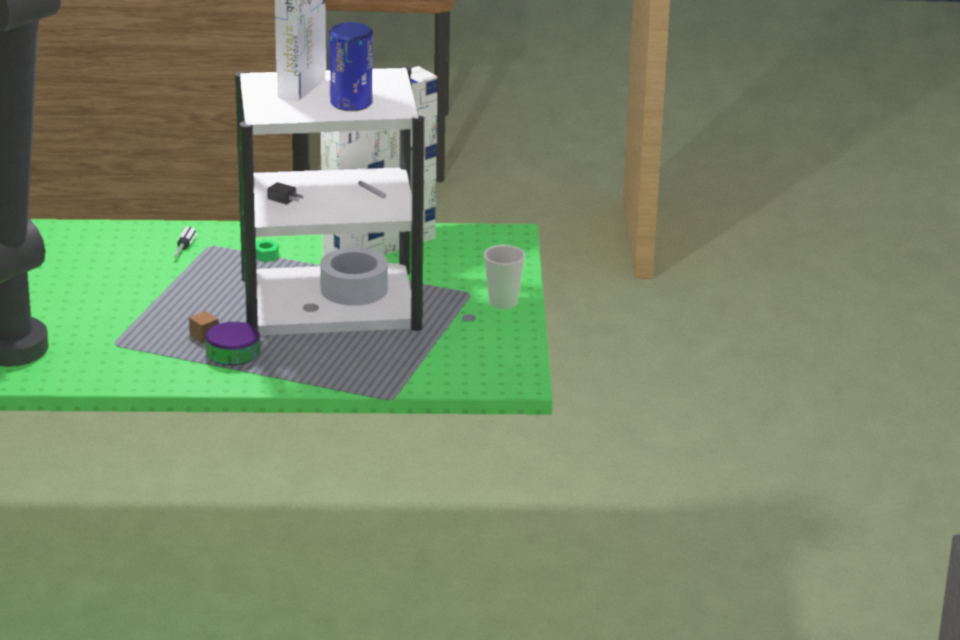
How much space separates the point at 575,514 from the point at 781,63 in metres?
2.246

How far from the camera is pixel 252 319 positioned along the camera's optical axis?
3796 mm

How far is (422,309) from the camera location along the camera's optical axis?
12.574 feet

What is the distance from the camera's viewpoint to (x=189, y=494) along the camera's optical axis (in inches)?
180.69

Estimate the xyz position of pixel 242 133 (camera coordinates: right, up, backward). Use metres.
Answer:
(-0.355, 0.279, -3.642)

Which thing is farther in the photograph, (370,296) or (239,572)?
(239,572)

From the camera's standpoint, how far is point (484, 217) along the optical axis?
18.449 ft

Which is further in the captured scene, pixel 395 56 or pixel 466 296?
pixel 395 56

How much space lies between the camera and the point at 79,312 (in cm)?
387.9

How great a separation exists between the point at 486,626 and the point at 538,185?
1.758m

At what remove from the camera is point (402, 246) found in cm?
398.1

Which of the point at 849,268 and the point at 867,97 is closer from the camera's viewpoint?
the point at 849,268

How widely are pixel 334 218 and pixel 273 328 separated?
206mm

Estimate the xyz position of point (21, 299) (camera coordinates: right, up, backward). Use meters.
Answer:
(-0.697, 0.031, -3.703)

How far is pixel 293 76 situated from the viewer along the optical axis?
3.700m

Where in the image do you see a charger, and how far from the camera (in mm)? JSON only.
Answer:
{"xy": [283, 193], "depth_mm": 3786}

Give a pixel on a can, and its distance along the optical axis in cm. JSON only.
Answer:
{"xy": [232, 343], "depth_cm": 372.8}

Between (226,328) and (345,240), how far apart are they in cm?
32.1

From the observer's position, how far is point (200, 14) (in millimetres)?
5131
